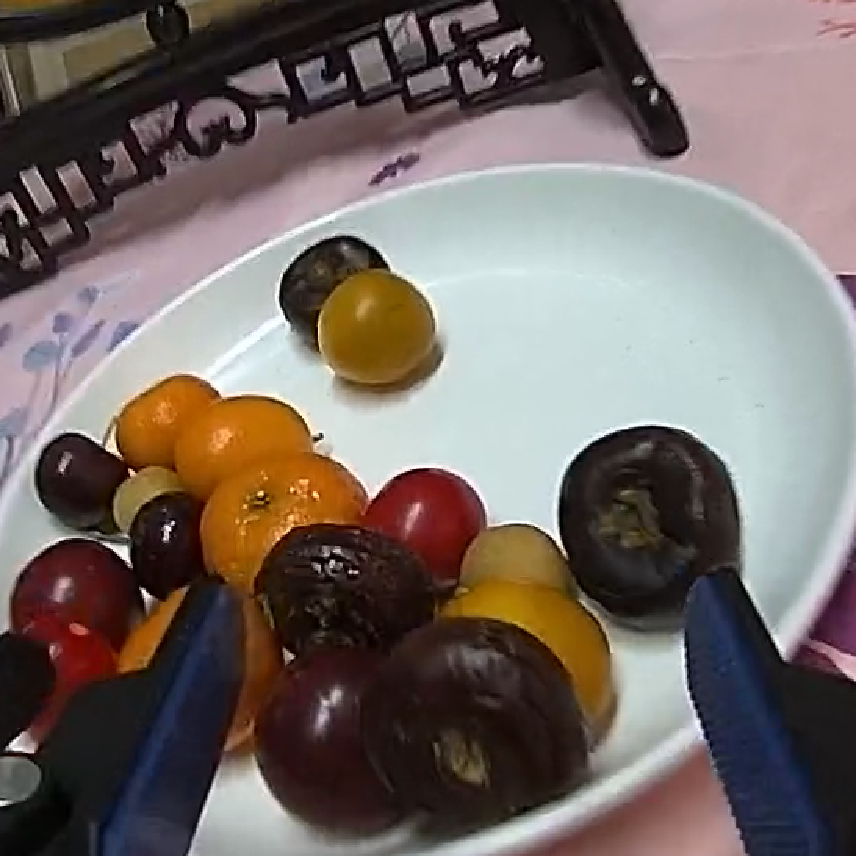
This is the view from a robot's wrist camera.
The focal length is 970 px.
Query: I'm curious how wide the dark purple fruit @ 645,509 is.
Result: 3.9 cm
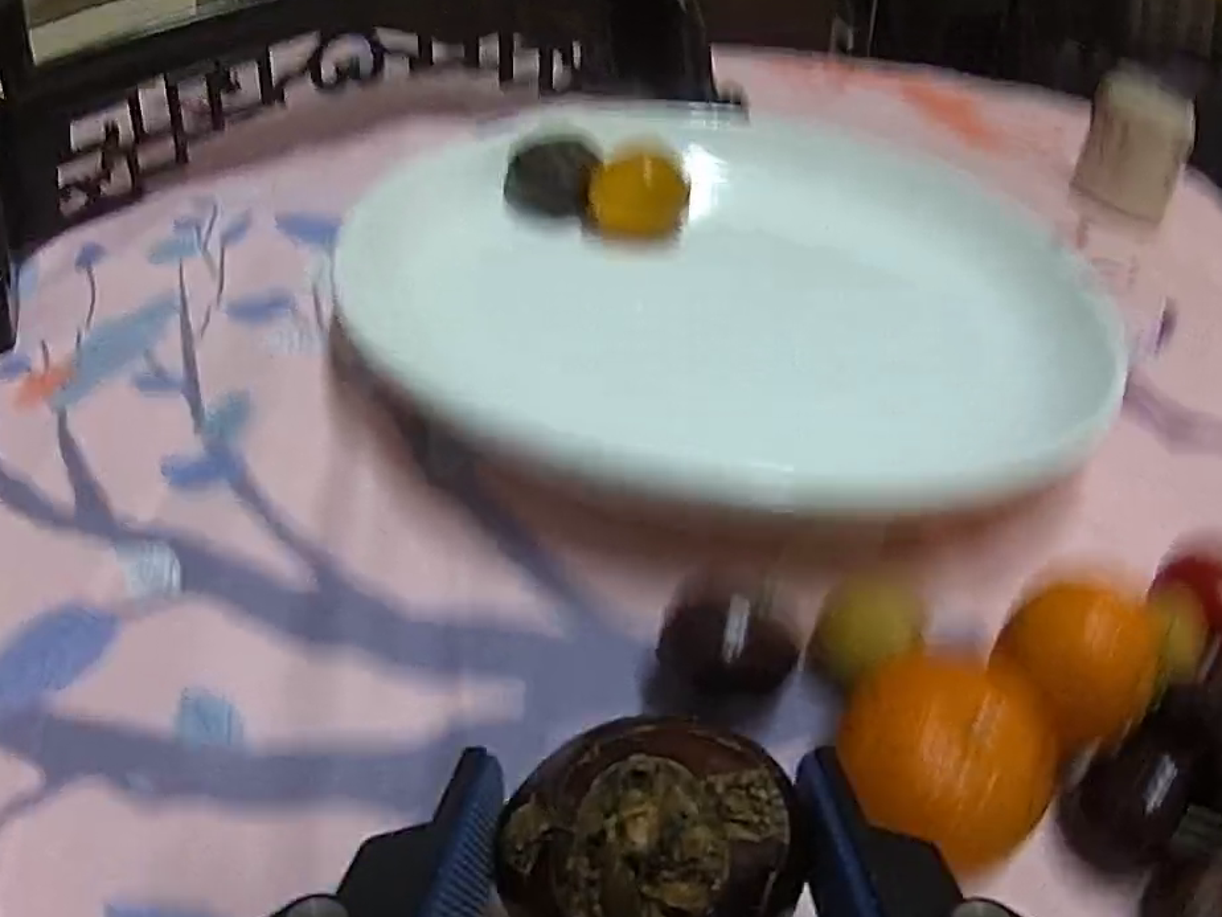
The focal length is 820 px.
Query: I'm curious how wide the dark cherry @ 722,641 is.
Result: 2.7 cm
